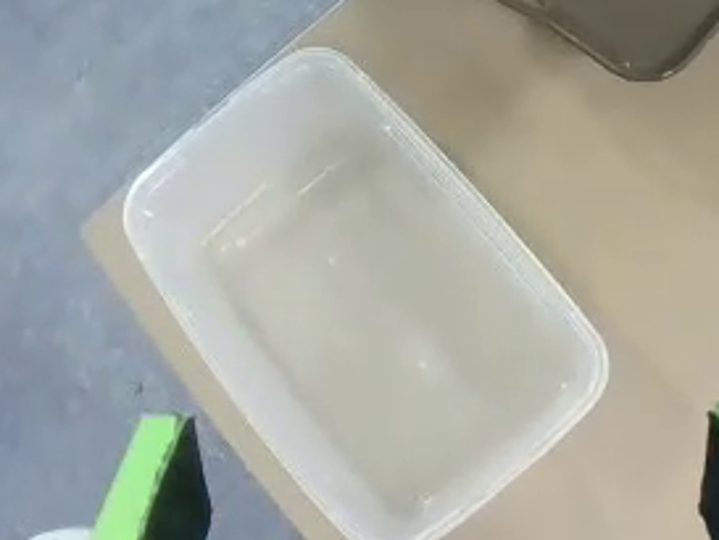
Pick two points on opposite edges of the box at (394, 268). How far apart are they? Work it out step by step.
Real size ≈ 21.5 cm
Endpoints: (234, 404), (481, 195)
Size in the image = √((481 − 234)² + (404 − 195)²) = 324 px
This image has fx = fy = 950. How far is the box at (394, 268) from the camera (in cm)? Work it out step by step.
Depth = focal length × real size / size in the image = 950 × 21.5 / 324 = 63.0 cm
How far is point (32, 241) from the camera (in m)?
1.71
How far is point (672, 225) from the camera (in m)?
0.70
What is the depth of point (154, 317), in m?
0.73
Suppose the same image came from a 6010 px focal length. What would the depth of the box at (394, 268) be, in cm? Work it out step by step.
Depth = focal length × real size / size in the image = 6010 × 21.5 / 324 = 398.8 cm
